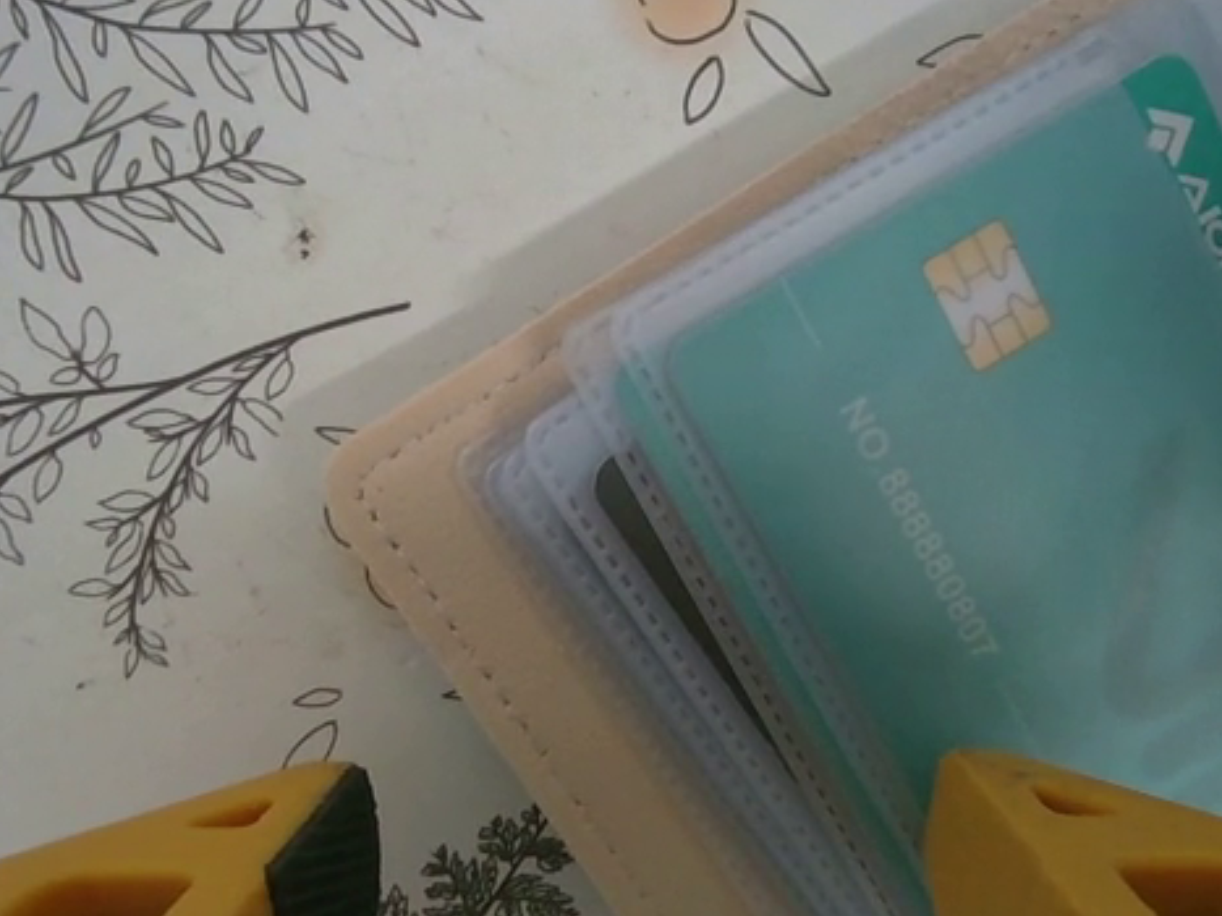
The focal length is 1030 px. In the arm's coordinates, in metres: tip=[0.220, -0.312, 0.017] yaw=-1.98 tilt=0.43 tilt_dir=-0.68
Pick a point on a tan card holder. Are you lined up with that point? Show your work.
Tan card holder: at (569, 726)
Where the gripper would land: (639, 769)
Gap right in the picture ≈ -0.007 m
Gap up in the picture ≈ 0.004 m
Picture right, in the arm's axes = (cos(yaw), sin(yaw)) = (cos(-1.98), sin(-1.98)) = (-0.398, -0.917)
Picture up, in the arm's axes = (-sin(yaw), cos(yaw)) = (0.917, -0.398)
Move = gap right × picture right + gap up × picture up = -0.007 × (-0.398, -0.917) + 0.004 × (0.917, -0.398) = (0.006, 0.005) m
Target = tip + move = (0.220, -0.312) + (0.006, 0.005) = (0.226, -0.307) m
Length of the move = √(0.006² + 0.005²) = 0.008 m
Lined up (within 0.02 m)? 0.008 < 0.02, so yes
